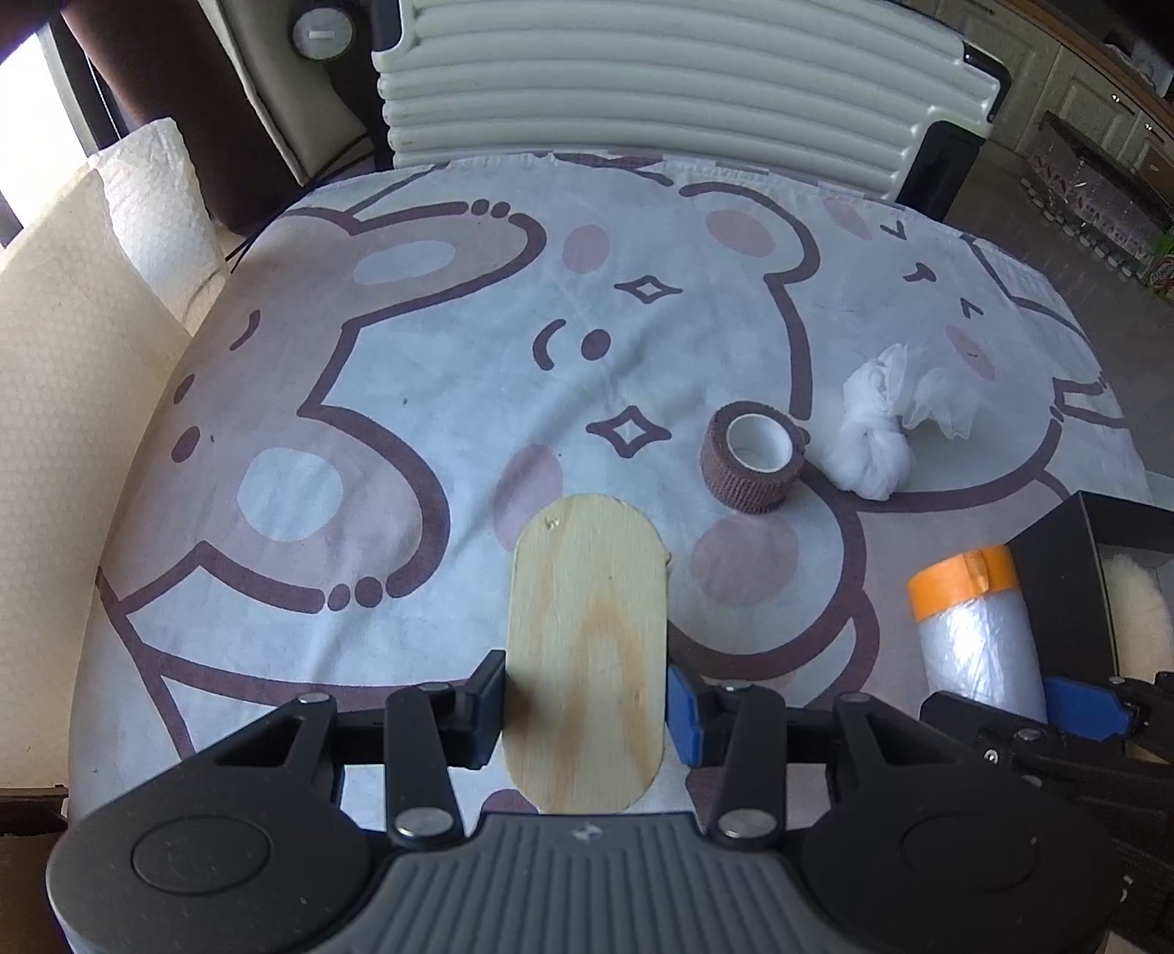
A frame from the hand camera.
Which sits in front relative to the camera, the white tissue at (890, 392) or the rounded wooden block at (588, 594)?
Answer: the rounded wooden block
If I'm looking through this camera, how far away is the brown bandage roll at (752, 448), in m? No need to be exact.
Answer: around 0.23 m
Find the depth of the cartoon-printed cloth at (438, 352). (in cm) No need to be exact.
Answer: around 27 cm
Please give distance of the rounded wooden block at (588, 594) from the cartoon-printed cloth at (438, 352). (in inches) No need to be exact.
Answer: around 7 in
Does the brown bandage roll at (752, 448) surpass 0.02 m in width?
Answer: yes
